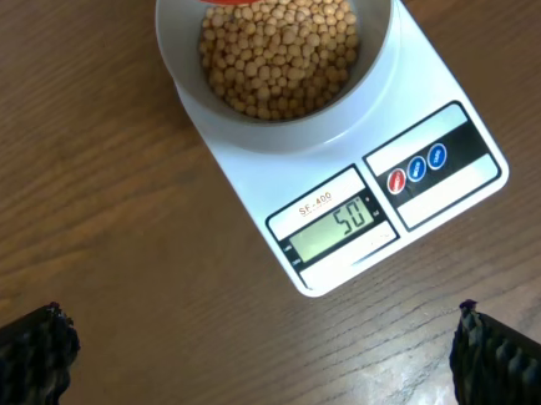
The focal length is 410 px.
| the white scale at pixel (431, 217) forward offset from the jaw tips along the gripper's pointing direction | 149 mm. |
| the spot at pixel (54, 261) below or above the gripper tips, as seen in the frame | Above. |
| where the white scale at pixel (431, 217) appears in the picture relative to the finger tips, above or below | Above. |
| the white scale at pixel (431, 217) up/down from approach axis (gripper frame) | 52 mm down. |
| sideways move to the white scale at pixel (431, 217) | 104 mm right. |
